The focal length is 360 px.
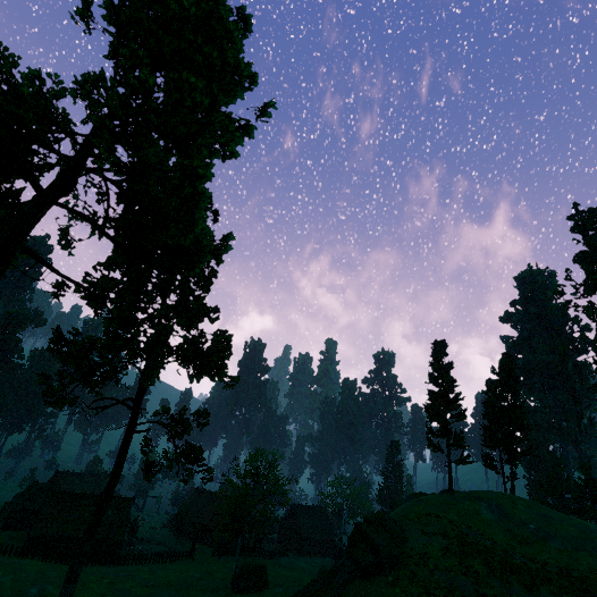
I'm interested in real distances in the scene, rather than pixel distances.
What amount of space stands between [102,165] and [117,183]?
7135 mm

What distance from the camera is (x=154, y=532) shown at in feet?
239

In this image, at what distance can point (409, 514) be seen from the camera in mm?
33862

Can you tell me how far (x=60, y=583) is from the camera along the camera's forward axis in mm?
40017

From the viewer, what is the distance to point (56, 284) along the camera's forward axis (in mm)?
21025

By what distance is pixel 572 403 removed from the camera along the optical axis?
72734mm

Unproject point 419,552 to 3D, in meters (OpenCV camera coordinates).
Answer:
(8.05, 16.80, 24.81)

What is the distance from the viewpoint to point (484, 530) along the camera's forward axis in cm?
3158

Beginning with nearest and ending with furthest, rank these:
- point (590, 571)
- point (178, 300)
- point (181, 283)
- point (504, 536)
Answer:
point (178, 300) < point (181, 283) < point (590, 571) < point (504, 536)

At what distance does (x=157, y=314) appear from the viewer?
72.2 ft

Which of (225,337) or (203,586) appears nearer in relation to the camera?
(225,337)

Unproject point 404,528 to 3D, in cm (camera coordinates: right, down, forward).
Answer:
(906, 1948, 3170)

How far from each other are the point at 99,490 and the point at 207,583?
44.6 m

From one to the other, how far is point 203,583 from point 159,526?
39.9 meters

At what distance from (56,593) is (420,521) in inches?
1447

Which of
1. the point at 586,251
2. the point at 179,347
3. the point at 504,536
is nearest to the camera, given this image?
the point at 179,347

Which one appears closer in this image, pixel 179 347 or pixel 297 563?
pixel 179 347

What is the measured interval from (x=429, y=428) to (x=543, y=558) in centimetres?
1364

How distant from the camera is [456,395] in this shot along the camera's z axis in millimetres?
41261

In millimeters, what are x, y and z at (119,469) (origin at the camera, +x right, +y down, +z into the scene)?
(-10087, 9573, 21212)

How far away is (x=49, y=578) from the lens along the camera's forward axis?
4044 cm

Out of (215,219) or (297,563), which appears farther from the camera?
(297,563)

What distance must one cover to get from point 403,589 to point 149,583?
117 feet
